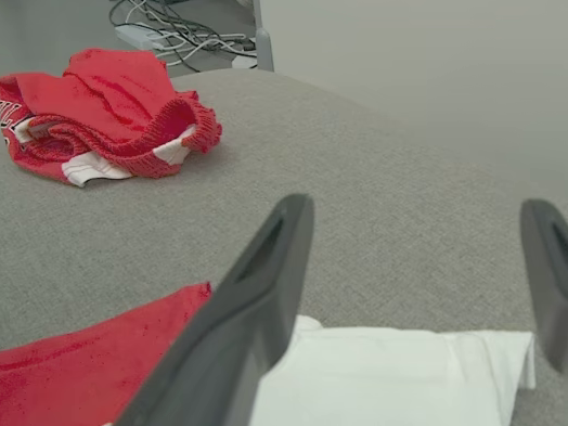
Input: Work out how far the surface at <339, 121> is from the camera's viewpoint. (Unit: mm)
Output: About 492 millimeters
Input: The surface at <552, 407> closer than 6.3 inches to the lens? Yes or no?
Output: No
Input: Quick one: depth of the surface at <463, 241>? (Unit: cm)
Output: About 32.1 centimeters
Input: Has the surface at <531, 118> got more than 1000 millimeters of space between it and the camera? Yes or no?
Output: No
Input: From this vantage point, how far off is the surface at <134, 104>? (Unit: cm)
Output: About 45.6 centimeters
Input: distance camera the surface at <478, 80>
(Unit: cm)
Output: About 70.3 centimeters
